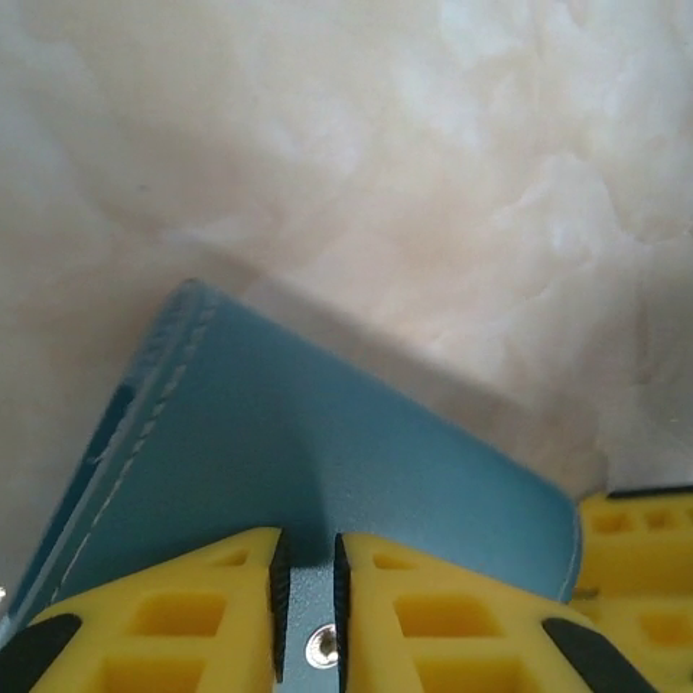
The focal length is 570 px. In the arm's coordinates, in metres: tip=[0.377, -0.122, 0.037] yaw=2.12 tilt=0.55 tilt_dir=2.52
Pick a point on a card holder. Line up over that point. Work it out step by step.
Card holder: pixel (290, 449)
Spot straight below the gripper: (310, 556)
Error right in the image ≈ -0.002 m
Error up in the image ≈ 0.019 m
Image right, in the arm's axes = (cos(yaw), sin(yaw)) = (cos(2.12), sin(2.12)) = (-0.522, 0.853)
Image up, in the arm's axes = (-sin(yaw), cos(yaw)) = (-0.853, -0.522)
Move = error right × image right + error up × image up = -0.002 × (-0.522, 0.853) + 0.019 × (-0.853, -0.522) = (-0.015, -0.012) m
Target = tip + move = (0.377, -0.122) + (-0.015, -0.012) = (0.362, -0.134) m
Length of the move = √((-0.015)² + (-0.012)²) = 0.019 m
Lined up before the move (within 0.02 m)? 0.019 < 0.02, so yes
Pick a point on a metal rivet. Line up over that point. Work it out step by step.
Metal rivet: pixel (318, 647)
Spot straight below the gripper: (310, 556)
Error right in the image ≈ 0.001 m
Error up in the image ≈ -0.017 m
Image right, in the arm's axes = (cos(yaw), sin(yaw)) = (cos(2.12), sin(2.12)) = (-0.522, 0.853)
Image up, in the arm's axes = (-sin(yaw), cos(yaw)) = (-0.853, -0.522)
Move = error right × image right + error up × image up = 0.001 × (-0.522, 0.853) + (-0.017) × (-0.853, -0.522) = (0.014, 0.010) m
Target = tip + move = (0.377, -0.122) + (0.014, 0.010) = (0.391, -0.112) m
Length of the move = √(0.014² + 0.010²) = 0.017 m
Lined up before the move (within 0.02 m)? 0.017 < 0.02, so yes
